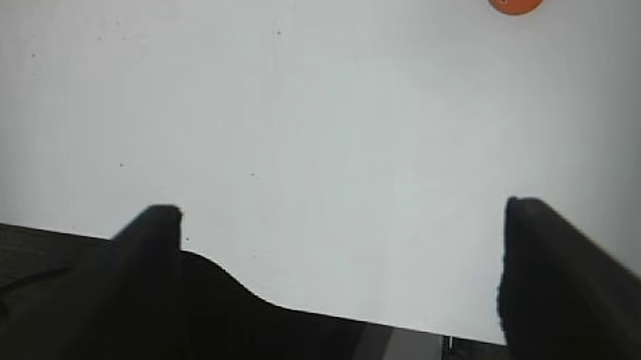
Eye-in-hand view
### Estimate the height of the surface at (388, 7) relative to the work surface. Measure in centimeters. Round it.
0cm

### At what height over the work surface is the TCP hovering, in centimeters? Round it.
21cm

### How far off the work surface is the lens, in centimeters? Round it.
32cm

